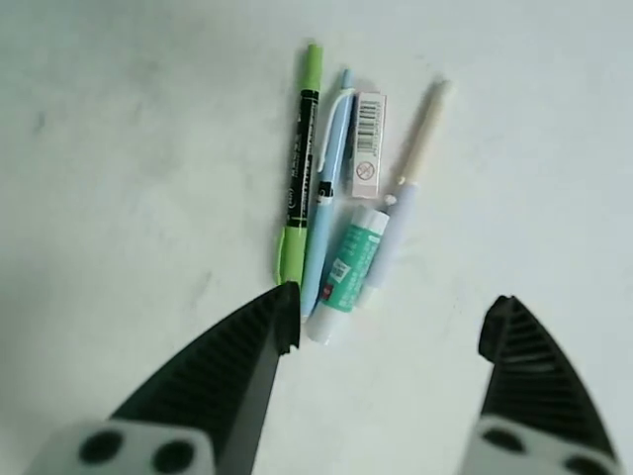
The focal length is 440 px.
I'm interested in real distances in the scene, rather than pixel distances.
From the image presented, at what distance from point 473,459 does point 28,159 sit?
24.9 centimetres

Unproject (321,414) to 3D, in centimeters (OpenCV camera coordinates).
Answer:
(-0.2, 10.5, 26.7)

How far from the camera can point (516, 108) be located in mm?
276

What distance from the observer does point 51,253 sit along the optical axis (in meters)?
0.235

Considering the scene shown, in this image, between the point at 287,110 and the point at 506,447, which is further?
the point at 287,110

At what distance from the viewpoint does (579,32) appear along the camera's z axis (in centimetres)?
28.1

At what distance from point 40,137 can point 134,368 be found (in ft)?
0.432

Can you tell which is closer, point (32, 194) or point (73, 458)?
point (73, 458)

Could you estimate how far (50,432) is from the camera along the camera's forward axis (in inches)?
9.46

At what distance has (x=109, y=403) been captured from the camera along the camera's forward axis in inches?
9.64

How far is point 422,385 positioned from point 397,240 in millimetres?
92

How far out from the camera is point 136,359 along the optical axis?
246mm

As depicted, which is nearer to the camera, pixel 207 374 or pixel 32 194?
pixel 207 374

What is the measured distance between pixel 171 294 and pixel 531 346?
19.6 cm

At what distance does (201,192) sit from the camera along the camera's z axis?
0.807 feet

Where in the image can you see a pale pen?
(414, 182)

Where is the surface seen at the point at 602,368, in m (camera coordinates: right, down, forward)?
(0.185, 0.088, 0.299)

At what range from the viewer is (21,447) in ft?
0.782
